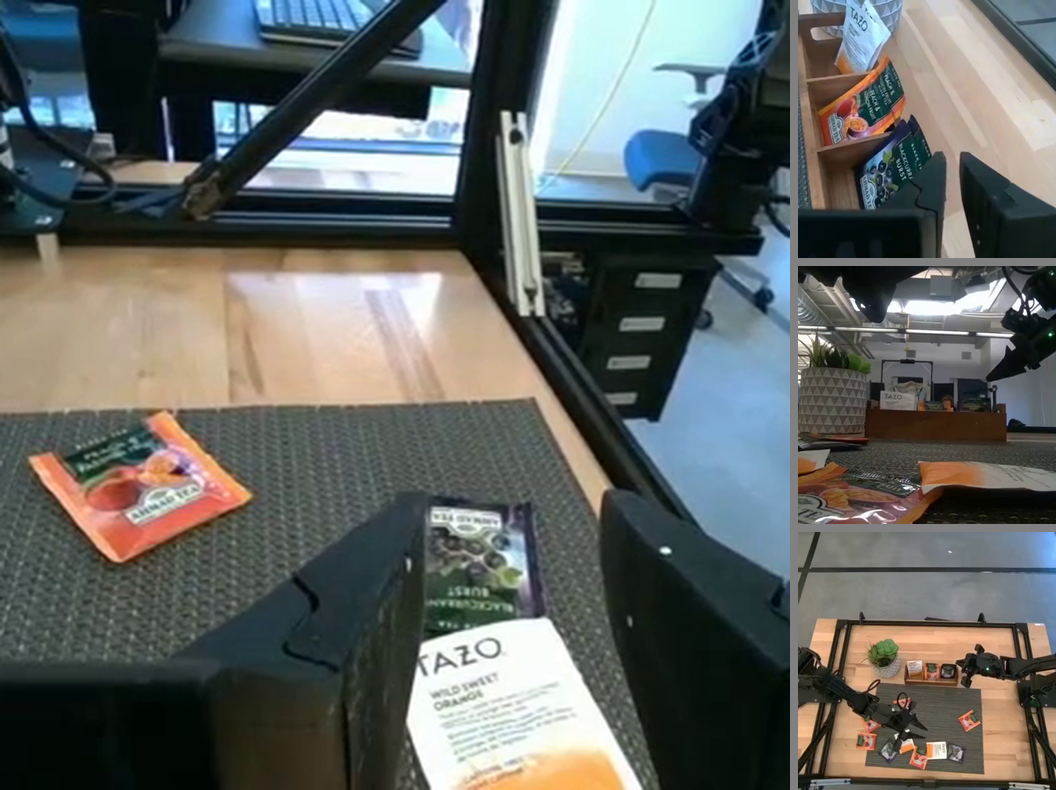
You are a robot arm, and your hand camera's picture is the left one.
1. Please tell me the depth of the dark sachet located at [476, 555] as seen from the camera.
approximately 0.31m
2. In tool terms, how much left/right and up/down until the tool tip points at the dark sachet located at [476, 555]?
0.00m to the left / 0.12m down
